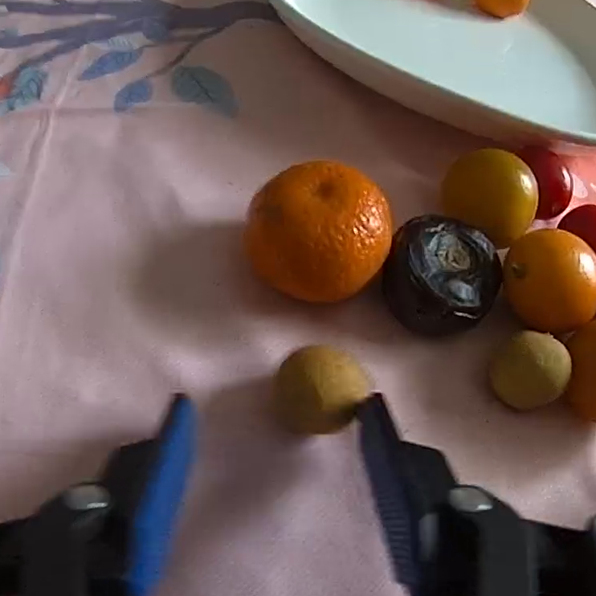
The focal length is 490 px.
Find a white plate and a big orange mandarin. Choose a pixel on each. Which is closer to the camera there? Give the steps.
White plate: pixel (553, 71), depth ≈ 24.7 cm
Big orange mandarin: pixel (316, 238), depth ≈ 13.5 cm
Comparison: 13.5 < 24.7
Answer: big orange mandarin
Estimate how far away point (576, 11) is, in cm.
27.2
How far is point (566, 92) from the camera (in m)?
0.24
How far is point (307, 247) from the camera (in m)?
0.14
